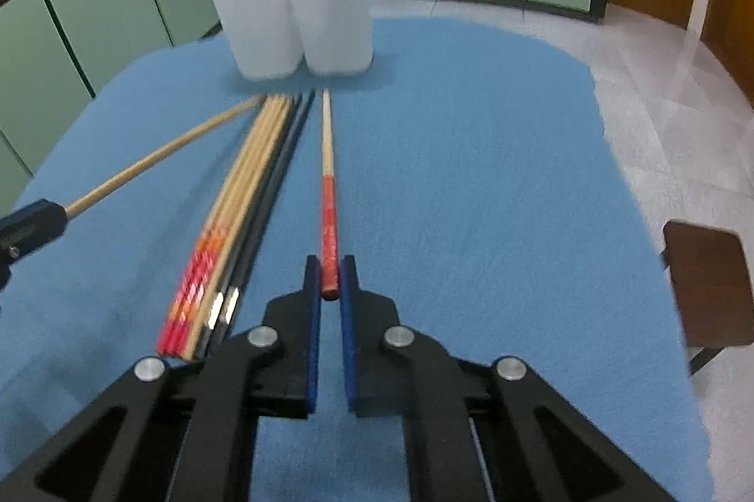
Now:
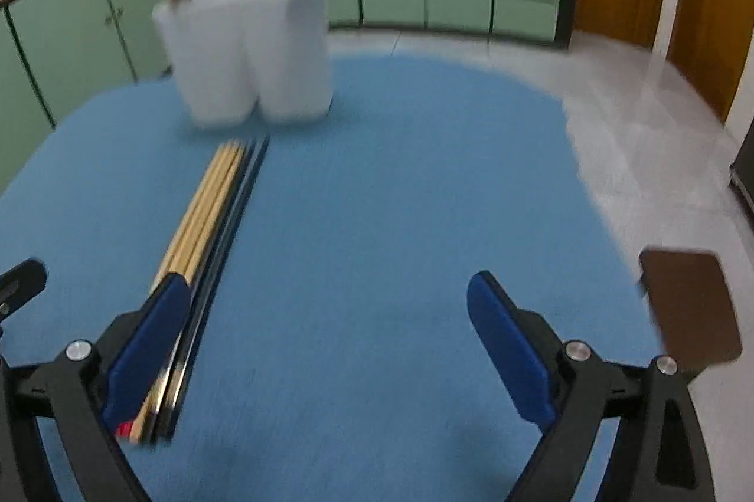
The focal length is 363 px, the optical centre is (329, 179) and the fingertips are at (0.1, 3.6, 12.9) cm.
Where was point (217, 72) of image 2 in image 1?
[265, 30]
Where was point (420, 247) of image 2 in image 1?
[454, 192]
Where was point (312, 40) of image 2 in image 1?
[355, 0]
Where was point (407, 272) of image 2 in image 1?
[442, 214]
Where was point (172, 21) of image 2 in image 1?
out of view
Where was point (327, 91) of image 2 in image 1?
[368, 50]
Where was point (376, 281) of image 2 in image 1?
[413, 219]
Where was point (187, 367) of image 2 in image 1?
[240, 292]
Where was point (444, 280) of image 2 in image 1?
[476, 224]
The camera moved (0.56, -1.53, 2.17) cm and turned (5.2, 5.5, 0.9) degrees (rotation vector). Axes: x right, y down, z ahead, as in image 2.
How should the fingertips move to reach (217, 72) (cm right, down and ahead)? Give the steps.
Same point in image 1: (265, 30)
Lens distortion: too large to triangulate
Depth ≈ 30.1 cm
Right of the camera ≈ -9.9 cm
Down from the camera ≈ -9.5 cm
Offset = (right, down, depth) - fingertips = (-9.9, -9.5, 30.1) - (0.1, 3.6, 12.9) = (-10.0, -13.1, 17.2) cm
Would closing now pinch that exact spot? no
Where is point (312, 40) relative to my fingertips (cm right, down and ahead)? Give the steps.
Same point in image 1: (355, 0)
Lens distortion: too large to triangulate
Depth ≈ 28.0 cm
Right of the camera ≈ -1.4 cm
Down from the camera ≈ -11.3 cm
Offset = (right, down, depth) - fingertips = (-1.4, -11.3, 28.0) - (0.1, 3.6, 12.9) = (-1.5, -14.9, 15.1) cm
Would closing now pinch that exact spot? no
